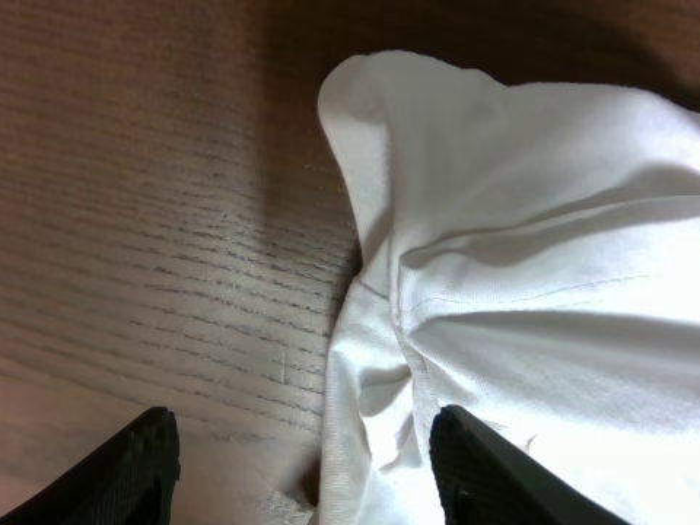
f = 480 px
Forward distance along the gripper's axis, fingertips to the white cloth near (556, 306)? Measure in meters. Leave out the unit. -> 0.045
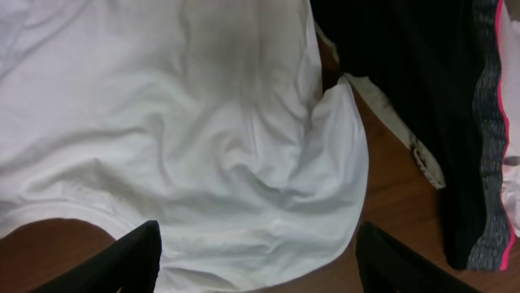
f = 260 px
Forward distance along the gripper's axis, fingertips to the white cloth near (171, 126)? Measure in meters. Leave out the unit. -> 0.203
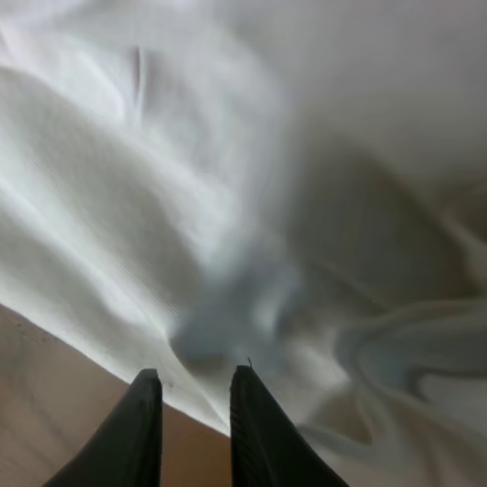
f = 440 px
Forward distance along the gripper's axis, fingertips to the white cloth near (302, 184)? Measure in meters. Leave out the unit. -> 0.011
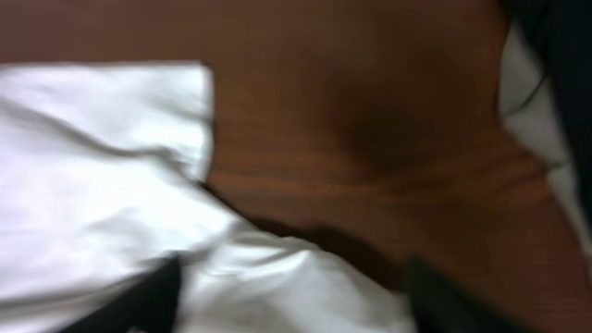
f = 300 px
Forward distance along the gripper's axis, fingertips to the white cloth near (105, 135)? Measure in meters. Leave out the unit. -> 0.192
